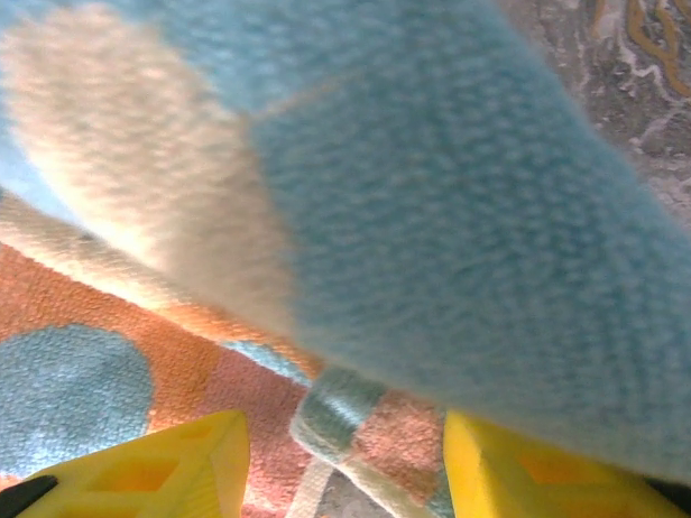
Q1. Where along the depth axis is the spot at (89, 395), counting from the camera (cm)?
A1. 10.6 cm

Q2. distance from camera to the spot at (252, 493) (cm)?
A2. 10.9 cm

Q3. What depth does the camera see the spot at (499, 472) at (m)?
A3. 0.065 m

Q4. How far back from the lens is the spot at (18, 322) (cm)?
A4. 10.7 cm

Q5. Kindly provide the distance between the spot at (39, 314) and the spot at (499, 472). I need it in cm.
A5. 11.0 cm

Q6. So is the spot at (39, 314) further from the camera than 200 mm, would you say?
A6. no

